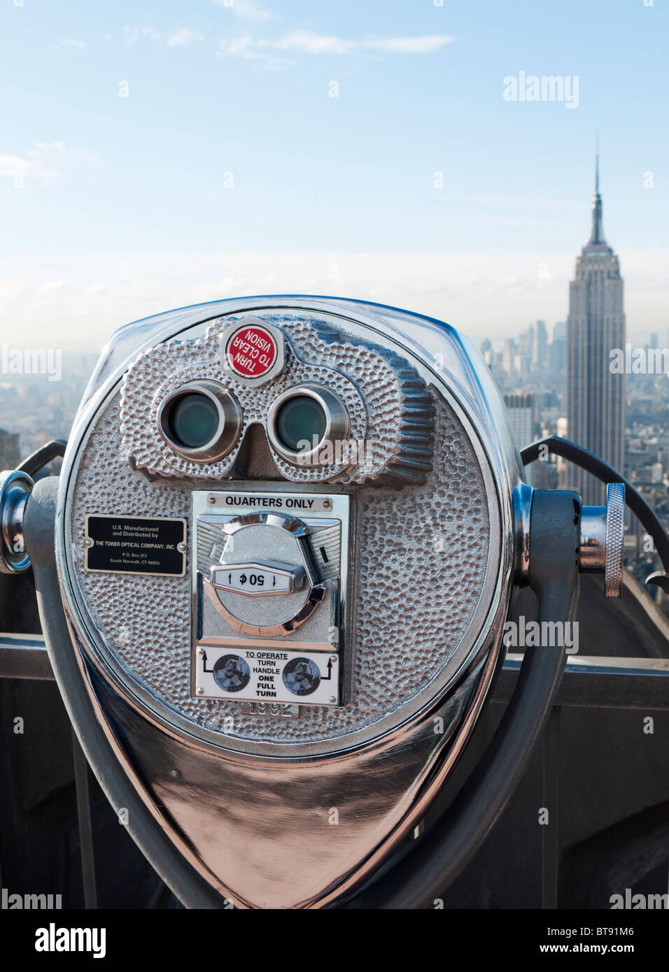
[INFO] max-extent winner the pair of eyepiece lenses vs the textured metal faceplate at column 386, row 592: The textured metal faceplate.
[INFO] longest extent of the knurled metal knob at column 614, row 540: 7.3 centimeters.
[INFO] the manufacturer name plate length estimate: 6.5 centimeters.
